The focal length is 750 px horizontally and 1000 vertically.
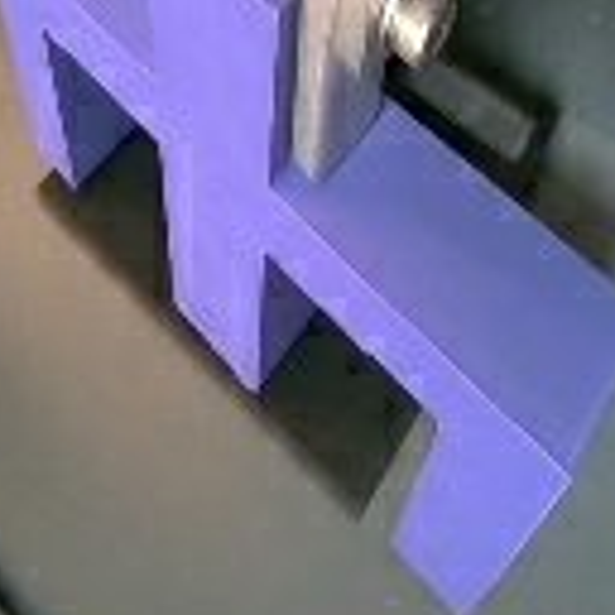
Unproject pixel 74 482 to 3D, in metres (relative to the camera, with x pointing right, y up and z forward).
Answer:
(-0.090, -0.051, 0.287)

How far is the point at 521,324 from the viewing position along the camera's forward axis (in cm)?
13.7

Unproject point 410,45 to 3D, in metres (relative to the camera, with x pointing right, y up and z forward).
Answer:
(0.016, 0.030, 0.114)

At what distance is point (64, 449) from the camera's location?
287mm

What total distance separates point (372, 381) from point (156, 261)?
2.62 inches

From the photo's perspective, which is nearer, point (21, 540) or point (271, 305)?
point (271, 305)

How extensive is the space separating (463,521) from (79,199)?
0.132m

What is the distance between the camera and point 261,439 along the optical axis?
248 mm

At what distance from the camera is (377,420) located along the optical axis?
20.3cm

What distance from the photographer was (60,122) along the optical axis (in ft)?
0.664

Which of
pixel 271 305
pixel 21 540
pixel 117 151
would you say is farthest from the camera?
pixel 21 540

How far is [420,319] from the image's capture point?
135 millimetres

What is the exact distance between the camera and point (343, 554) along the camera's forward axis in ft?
0.794

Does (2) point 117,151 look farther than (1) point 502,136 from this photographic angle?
Yes

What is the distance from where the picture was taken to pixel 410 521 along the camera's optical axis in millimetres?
175

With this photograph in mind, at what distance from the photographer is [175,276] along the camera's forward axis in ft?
0.644

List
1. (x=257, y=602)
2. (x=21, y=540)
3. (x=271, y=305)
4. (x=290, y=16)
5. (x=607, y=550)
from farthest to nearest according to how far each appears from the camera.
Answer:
(x=21, y=540)
(x=257, y=602)
(x=607, y=550)
(x=271, y=305)
(x=290, y=16)

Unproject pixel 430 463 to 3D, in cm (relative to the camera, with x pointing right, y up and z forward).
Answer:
(2.4, -2.3, 15.6)

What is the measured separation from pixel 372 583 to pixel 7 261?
6.42 inches

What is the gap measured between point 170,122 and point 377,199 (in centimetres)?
4.6

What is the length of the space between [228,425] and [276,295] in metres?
0.085

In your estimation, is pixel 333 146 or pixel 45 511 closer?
pixel 333 146
